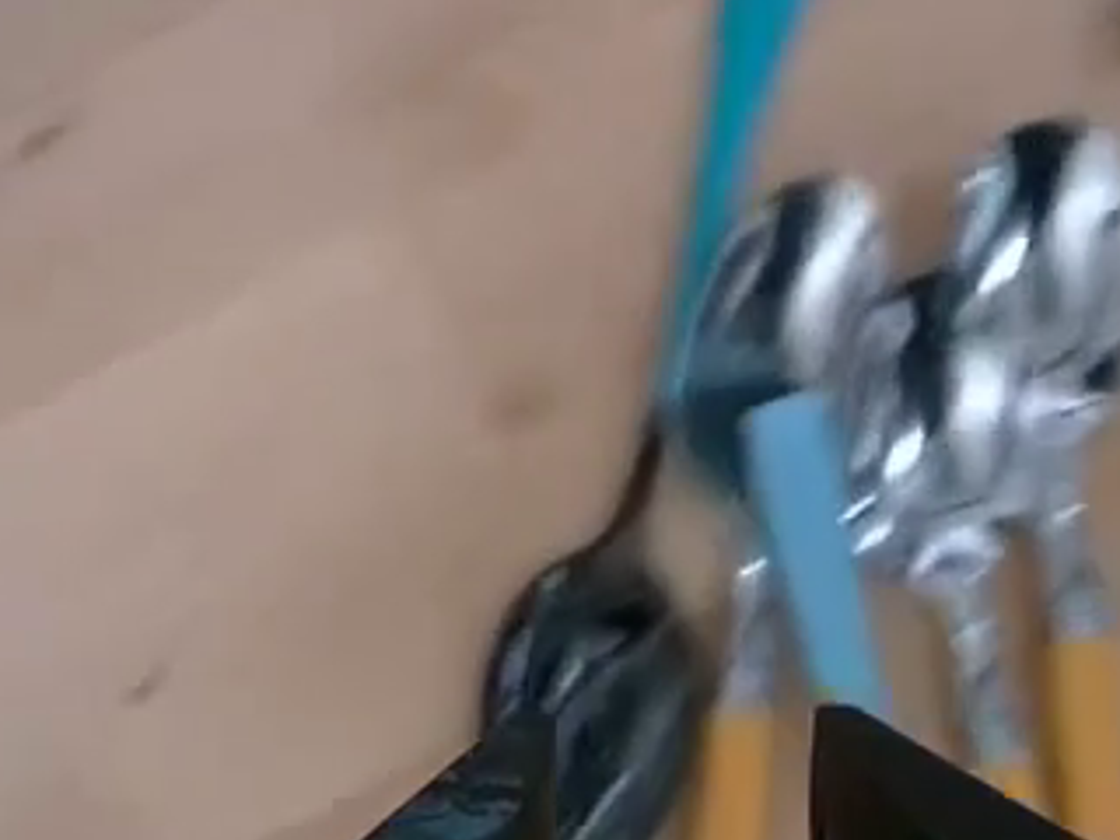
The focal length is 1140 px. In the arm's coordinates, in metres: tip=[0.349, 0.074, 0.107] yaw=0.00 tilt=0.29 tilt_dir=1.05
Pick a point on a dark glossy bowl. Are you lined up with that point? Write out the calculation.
Dark glossy bowl: at (593, 687)
Spot straight below the gripper: (541, 621)
Offset right in the picture ≈ 0.009 m
Offset up in the picture ≈ -0.012 m
Picture right, in the arm's axes = (cos(yaw), sin(yaw)) = (cos(0.00), sin(0.00)) = (1.000, 0.000)
Picture up, in the arm's axes = (-sin(yaw), cos(yaw)) = (0.000, 1.000)
Move = offset right × picture right + offset up × picture up = 0.009 × (1.000, 0.000) + (-0.012) × (0.000, 1.000) = (0.009, -0.012) m
Goal = tip + move = (0.349, 0.074) + (0.009, -0.012) = (0.358, 0.062) m
Distance to move = √(0.009² + (-0.012)²) = 0.015 m
Lined up (within 0.02 m)? 0.015 < 0.02, so yes
